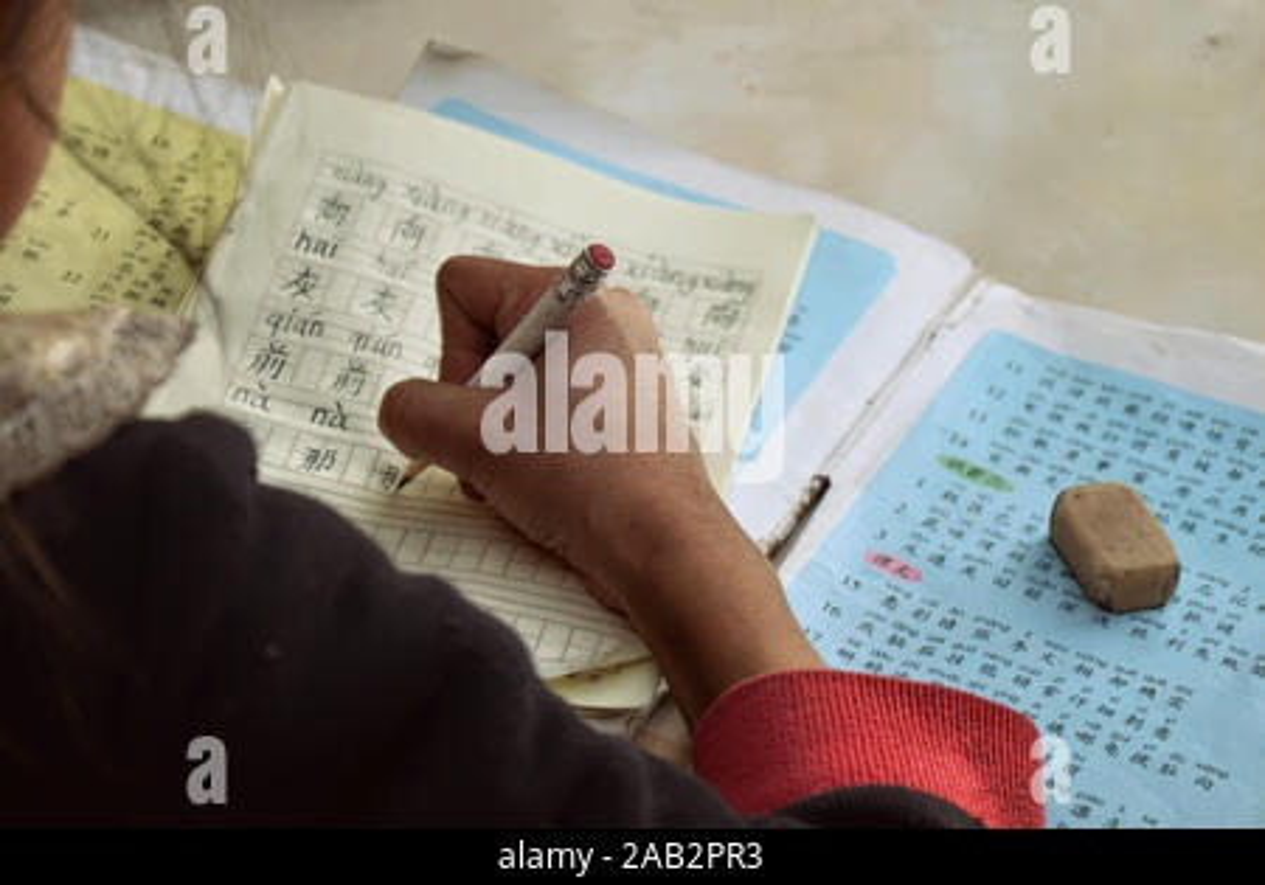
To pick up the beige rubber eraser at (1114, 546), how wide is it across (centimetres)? The estimated width of the beige rubber eraser at (1114, 546) is 2.5cm.
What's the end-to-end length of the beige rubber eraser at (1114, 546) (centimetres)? From one end to the other, the beige rubber eraser at (1114, 546) is roughly 3.7cm.
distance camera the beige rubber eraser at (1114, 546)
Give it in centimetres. From where the picture was taken, the beige rubber eraser at (1114, 546) is about 56.8cm away.
